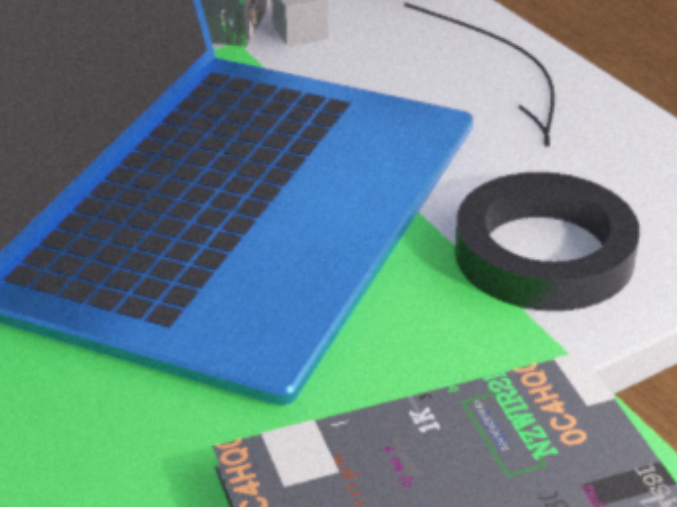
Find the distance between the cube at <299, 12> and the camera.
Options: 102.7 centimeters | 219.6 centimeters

102.7 centimeters

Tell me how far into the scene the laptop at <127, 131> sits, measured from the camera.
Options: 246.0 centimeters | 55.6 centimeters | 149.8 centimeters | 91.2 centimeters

91.2 centimeters

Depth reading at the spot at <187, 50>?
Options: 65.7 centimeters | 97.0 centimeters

97.0 centimeters

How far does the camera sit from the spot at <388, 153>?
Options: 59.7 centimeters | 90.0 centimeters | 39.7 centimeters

90.0 centimeters

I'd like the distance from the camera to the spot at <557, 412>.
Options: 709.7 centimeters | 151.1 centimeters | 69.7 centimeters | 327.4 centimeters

69.7 centimeters

